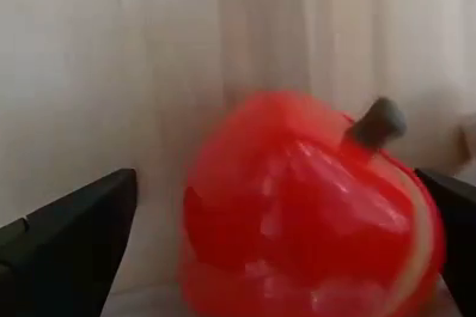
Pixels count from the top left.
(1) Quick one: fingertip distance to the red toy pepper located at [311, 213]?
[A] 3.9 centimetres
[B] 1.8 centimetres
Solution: A
